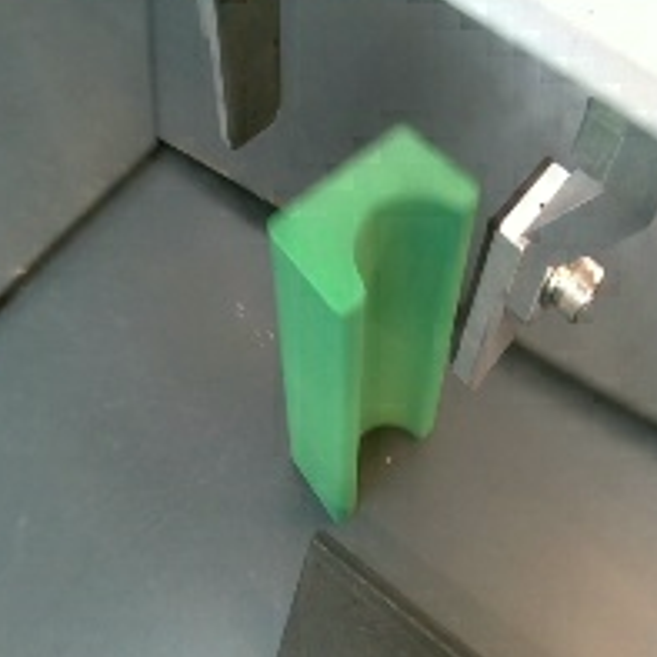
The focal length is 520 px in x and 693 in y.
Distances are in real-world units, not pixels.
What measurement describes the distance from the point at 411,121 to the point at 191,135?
141 mm

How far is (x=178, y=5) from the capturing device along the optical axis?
0.33 m

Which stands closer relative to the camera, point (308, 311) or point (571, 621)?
point (308, 311)

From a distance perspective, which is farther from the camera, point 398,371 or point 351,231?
point 398,371

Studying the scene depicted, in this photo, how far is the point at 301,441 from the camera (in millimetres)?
206

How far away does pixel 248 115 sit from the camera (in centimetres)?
17.6

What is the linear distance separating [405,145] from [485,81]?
0.334ft

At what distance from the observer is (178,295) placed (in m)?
0.28

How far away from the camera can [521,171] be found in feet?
0.81

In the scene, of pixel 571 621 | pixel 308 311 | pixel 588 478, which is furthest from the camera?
pixel 588 478

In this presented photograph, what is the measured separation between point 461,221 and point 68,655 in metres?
0.18

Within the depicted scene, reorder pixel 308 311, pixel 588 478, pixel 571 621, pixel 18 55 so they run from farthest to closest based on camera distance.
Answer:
pixel 18 55 → pixel 588 478 → pixel 571 621 → pixel 308 311

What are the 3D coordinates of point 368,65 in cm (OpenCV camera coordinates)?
(2.1, -10.4, 27.5)

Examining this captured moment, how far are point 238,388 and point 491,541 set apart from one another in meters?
0.12

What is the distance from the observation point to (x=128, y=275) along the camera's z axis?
0.939 ft

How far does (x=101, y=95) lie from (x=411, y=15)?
0.19m

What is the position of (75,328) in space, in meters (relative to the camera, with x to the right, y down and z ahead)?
(-0.132, 0.000, 0.268)

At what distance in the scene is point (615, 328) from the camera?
0.23 metres

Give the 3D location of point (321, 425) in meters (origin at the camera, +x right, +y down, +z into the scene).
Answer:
(-0.002, 0.025, 0.182)

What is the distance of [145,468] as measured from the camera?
0.750 ft

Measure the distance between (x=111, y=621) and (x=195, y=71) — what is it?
23.9 cm

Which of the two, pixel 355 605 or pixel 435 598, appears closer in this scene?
pixel 355 605

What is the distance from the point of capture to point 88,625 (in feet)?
0.64
